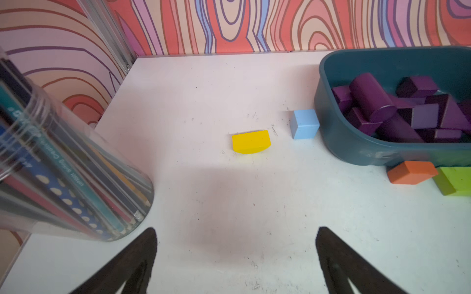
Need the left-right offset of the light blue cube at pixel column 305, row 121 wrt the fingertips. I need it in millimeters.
94 mm to the right
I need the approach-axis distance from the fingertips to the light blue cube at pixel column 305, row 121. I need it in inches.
Approx. 6.0 in
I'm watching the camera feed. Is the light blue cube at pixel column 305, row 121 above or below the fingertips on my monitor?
Above
